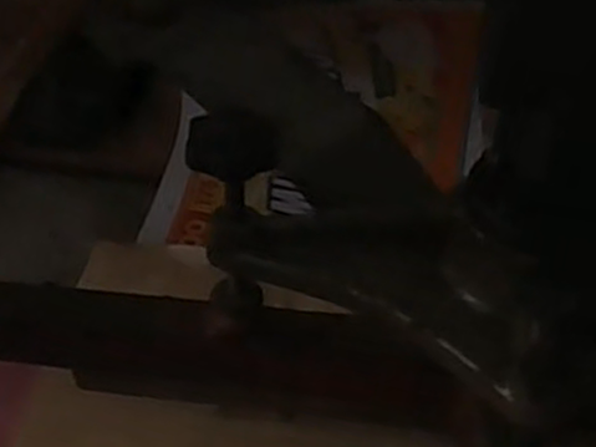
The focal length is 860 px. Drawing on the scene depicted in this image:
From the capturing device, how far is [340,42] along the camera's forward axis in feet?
1.89

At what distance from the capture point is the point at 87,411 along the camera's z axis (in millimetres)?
457

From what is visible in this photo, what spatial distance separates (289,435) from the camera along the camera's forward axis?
0.46m

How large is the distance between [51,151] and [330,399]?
0.31 meters

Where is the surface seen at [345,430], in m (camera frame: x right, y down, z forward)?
(0.026, 0.113, 0.459)

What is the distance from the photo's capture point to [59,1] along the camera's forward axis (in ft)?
2.54

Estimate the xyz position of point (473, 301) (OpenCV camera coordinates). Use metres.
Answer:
(0.069, 0.031, 0.334)

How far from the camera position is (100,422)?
453 mm

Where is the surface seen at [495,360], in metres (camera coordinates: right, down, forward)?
(0.073, 0.051, 0.311)

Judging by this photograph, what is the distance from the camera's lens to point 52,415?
1.490ft

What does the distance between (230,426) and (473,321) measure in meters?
0.18

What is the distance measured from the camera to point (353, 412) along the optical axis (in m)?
0.46

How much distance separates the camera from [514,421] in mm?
299

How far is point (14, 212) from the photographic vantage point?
603 millimetres

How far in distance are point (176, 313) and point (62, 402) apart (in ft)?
0.26
